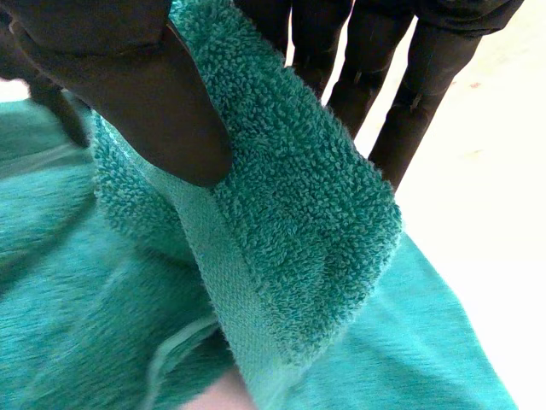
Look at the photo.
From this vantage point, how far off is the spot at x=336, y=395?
approx. 190 mm

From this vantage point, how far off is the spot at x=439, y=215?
approx. 471 mm

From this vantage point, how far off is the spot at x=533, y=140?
approx. 576 mm

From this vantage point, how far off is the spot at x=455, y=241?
approx. 425 mm

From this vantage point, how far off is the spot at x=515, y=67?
approx. 567 mm

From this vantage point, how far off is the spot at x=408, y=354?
approx. 234 mm

